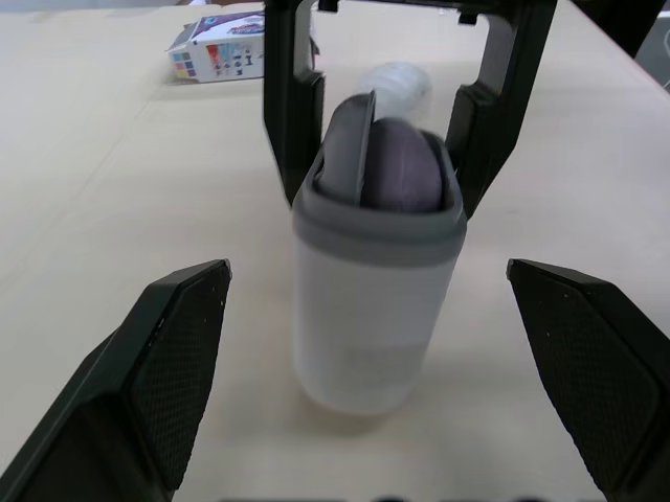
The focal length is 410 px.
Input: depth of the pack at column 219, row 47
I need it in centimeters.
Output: 32.4 centimeters
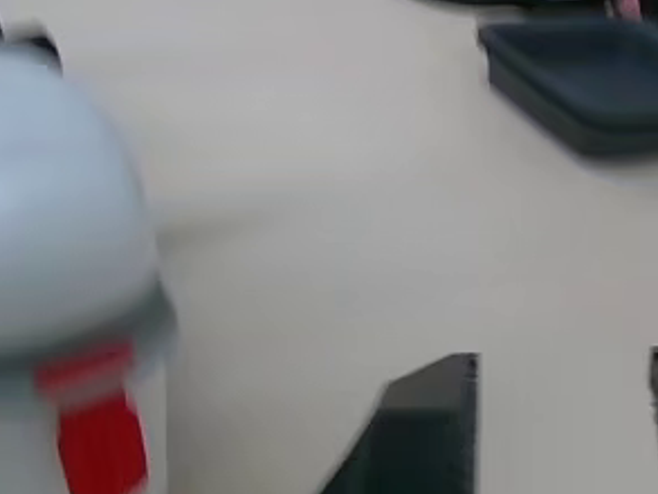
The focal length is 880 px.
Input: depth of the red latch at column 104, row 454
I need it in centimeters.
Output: 17.0 centimeters
